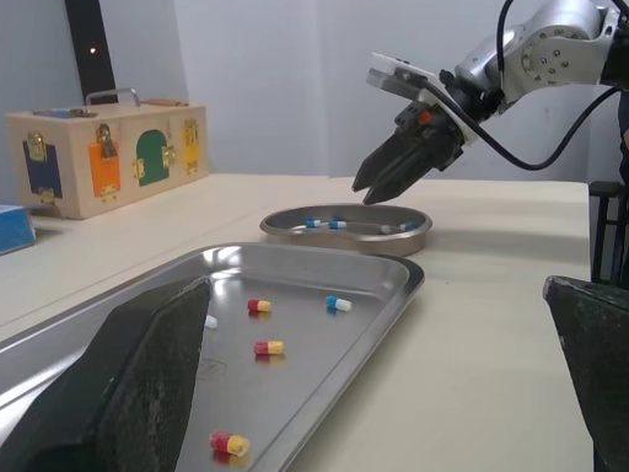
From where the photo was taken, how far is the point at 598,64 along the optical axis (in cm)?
36.8

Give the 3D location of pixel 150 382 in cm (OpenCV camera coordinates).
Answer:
(-2.3, 2.1, 6.9)

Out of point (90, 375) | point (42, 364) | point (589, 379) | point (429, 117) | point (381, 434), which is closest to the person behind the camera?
point (90, 375)

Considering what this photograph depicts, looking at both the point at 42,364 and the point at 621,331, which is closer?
the point at 621,331

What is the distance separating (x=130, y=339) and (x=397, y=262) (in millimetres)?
318

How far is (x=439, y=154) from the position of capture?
1.388 feet

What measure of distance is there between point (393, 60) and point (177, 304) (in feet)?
1.23

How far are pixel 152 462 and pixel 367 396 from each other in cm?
21.4

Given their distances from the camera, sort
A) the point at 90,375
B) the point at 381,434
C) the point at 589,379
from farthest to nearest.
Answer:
the point at 381,434
the point at 589,379
the point at 90,375

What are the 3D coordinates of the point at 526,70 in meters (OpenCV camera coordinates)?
(0.177, -0.138, 0.399)

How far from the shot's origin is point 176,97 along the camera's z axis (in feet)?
3.11

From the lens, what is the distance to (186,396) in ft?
0.28

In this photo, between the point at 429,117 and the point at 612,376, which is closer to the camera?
the point at 612,376

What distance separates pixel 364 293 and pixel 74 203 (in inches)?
18.66

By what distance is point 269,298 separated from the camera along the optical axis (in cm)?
39.1

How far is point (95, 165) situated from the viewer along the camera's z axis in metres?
0.67

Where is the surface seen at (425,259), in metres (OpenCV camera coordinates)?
(0.103, 0.022, 0.447)

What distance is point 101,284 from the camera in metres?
0.45

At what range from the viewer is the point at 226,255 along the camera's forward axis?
0.43 meters

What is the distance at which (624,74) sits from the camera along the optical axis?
1.201ft

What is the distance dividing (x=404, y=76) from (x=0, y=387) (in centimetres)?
36.3

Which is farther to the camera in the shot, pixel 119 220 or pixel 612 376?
pixel 119 220

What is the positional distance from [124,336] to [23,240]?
0.59m
